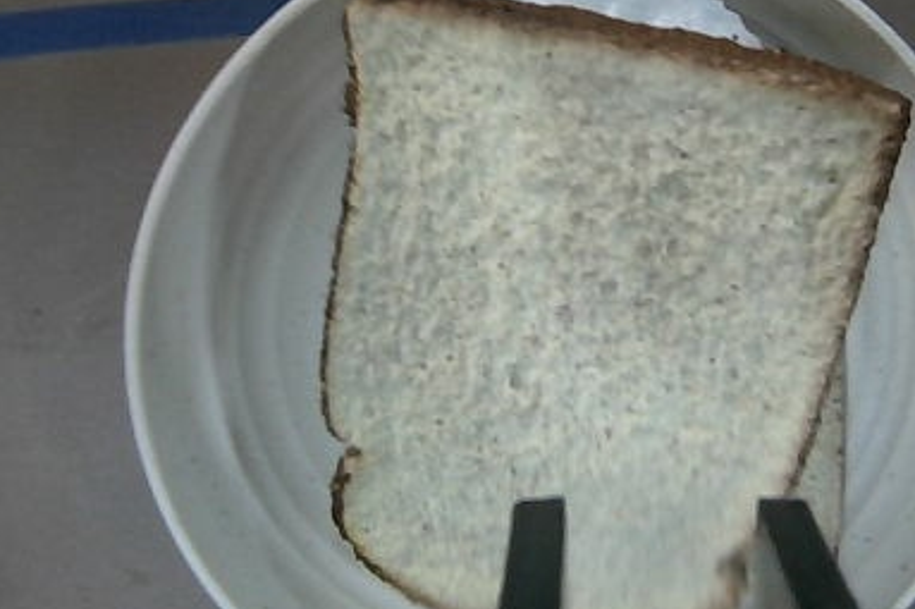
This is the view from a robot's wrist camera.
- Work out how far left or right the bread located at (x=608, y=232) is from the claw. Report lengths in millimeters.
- Left 6 millimetres
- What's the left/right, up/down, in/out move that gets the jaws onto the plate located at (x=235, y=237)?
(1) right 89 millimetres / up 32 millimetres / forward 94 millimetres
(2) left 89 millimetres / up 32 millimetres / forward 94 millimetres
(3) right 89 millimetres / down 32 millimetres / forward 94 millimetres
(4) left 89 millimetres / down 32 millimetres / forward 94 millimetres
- 2
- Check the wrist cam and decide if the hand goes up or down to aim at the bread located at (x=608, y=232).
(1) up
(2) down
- 1
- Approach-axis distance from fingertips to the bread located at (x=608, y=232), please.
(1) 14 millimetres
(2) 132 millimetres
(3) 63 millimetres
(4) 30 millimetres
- 3
